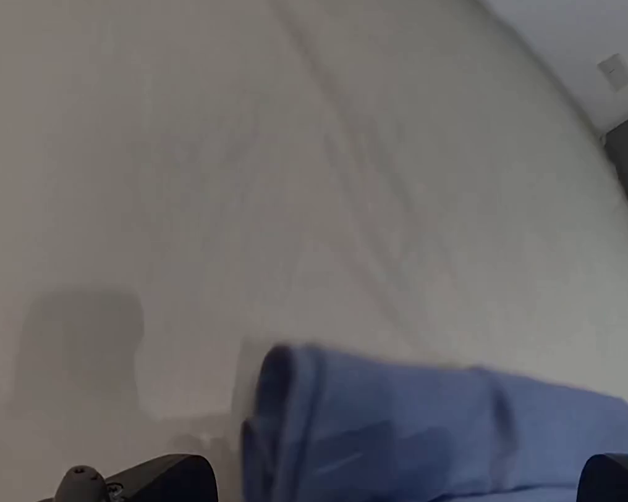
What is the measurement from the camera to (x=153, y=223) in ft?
0.401

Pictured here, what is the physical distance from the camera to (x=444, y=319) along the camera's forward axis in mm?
174

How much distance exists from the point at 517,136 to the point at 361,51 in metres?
0.247

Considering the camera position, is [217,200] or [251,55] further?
[251,55]

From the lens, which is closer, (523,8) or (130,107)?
(130,107)

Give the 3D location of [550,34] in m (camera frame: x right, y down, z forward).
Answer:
(0.829, -0.879, 0.979)

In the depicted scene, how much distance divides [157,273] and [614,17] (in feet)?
5.260

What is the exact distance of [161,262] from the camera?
4.65 inches

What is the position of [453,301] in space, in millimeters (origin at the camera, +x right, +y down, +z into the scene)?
(77, 27, 184)

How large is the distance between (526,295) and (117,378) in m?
0.263

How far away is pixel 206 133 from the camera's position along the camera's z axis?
0.149 meters

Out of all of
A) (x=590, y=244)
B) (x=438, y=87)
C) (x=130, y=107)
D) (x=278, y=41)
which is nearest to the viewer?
(x=130, y=107)

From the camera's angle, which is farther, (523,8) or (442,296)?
(523,8)

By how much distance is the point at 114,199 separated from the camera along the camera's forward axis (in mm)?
118

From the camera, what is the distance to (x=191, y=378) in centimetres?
10.7

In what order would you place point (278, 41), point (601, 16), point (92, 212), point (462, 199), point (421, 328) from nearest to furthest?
point (92, 212) < point (421, 328) < point (278, 41) < point (462, 199) < point (601, 16)

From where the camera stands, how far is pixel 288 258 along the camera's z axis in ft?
0.472

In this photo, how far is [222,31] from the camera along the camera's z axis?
0.182 meters

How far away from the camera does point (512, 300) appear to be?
21.8cm

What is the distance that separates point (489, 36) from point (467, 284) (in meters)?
0.627

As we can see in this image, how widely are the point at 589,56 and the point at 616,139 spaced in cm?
41.2

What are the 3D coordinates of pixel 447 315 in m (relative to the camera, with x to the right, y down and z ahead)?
(0.071, 0.034, 0.177)

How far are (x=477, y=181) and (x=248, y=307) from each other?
21.6 cm
